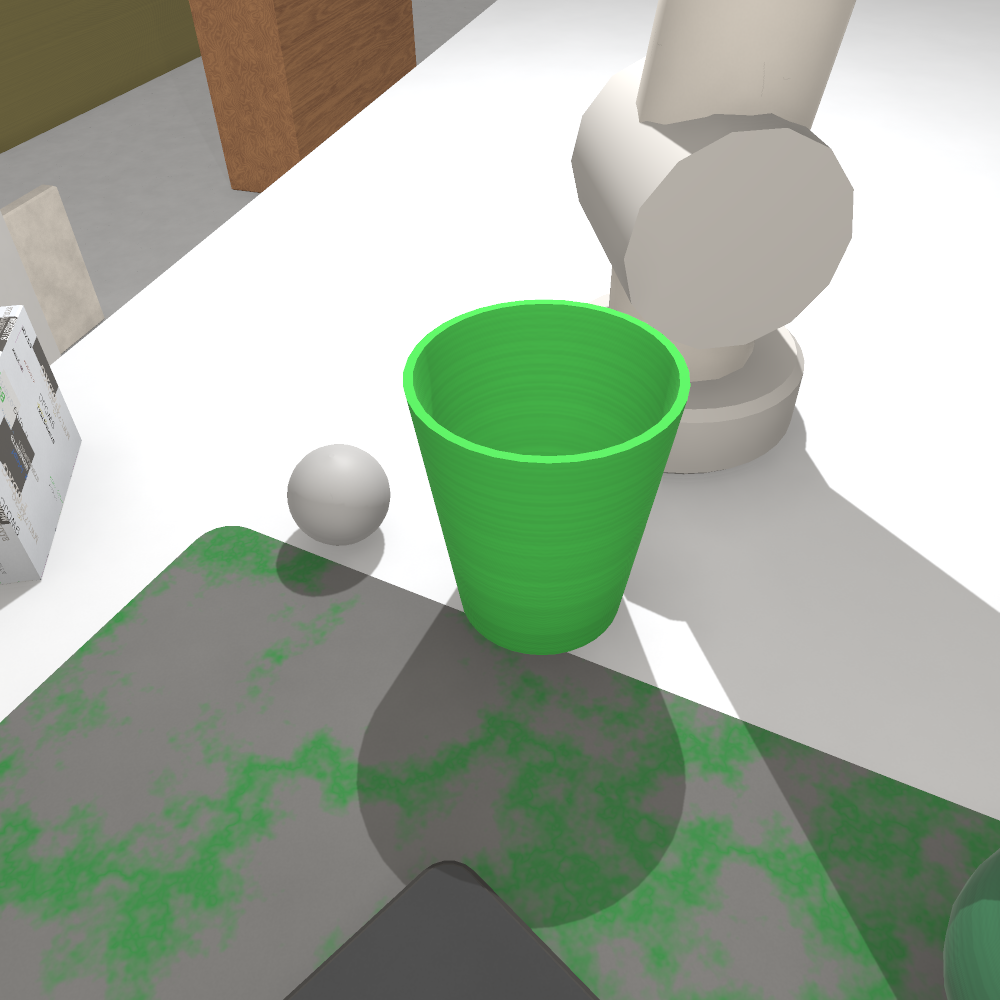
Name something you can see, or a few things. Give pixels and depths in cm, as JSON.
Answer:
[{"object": "ball", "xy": [338, 494], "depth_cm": 32.1}]

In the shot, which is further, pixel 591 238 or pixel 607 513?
pixel 591 238

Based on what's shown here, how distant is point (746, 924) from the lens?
9.36 inches

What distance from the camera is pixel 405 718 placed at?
0.288 meters

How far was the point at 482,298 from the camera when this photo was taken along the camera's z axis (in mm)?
493

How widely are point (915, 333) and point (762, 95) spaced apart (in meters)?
0.218

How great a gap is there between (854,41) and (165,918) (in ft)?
3.093

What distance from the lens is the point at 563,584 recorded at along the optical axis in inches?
10.76

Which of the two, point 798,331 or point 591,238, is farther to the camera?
point 591,238

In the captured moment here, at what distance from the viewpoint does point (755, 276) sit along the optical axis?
12.69 inches

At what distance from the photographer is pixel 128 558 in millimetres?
345

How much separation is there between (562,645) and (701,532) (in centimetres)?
8.6

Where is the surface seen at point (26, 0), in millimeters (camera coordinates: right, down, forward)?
(-1456, -1536, 2667)

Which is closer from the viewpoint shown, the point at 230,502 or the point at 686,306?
the point at 686,306

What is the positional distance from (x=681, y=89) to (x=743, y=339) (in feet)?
0.311

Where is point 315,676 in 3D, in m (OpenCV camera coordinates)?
(-0.064, 0.061, 0.301)

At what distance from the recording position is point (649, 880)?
9.72 inches

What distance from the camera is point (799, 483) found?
372mm
